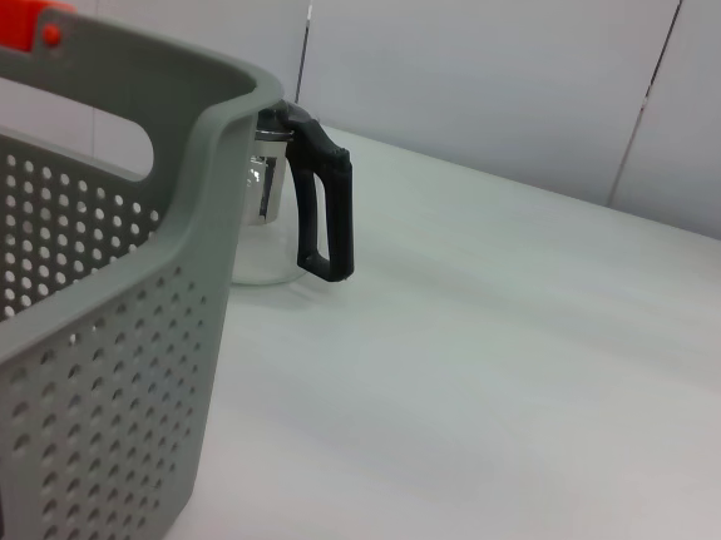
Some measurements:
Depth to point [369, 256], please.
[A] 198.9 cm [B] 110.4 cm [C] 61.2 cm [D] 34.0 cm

C

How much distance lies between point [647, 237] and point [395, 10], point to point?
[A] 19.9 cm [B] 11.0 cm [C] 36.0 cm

C

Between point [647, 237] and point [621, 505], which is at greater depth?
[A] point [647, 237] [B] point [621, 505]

A

